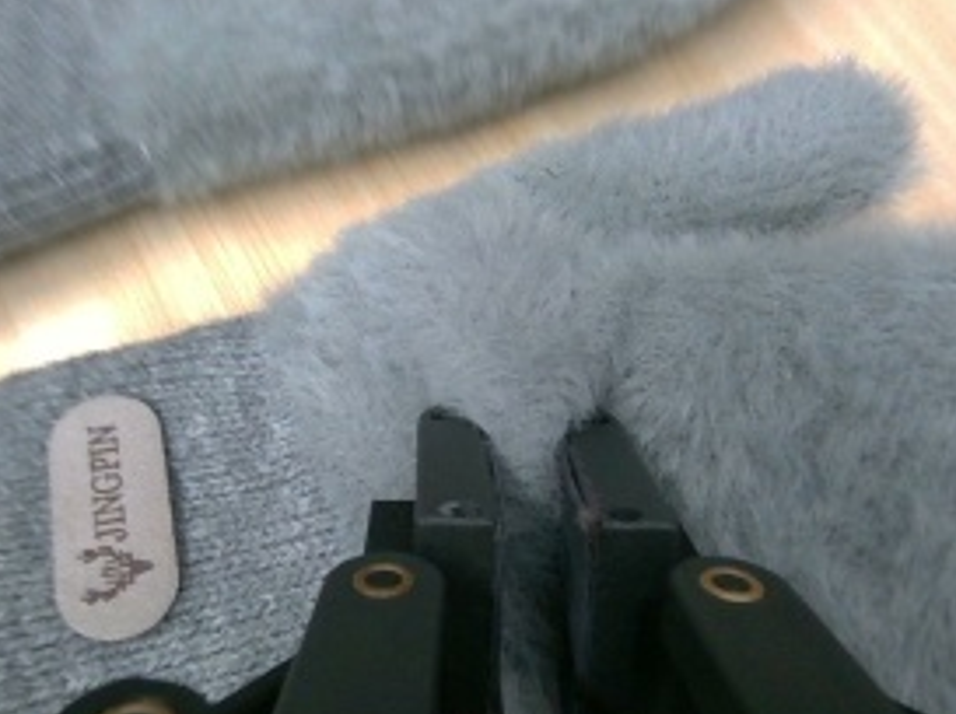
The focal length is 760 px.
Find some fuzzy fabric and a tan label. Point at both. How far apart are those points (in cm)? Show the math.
Fuzzy fabric: at (22, 106), depth ≈ 14.1 cm
Tan label: at (113, 565), depth ≈ 12.5 cm
Gap across the image ≈ 8.6 cm
Depth gap = 14.1 − 12.5 = 1.6 cm
Distance = √(gap across the image² + depth gap²) = √(8.6² + 1.6²) = 8.7 cm
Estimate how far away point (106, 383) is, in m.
0.135
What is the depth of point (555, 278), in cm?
9.9
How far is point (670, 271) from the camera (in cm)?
10.0
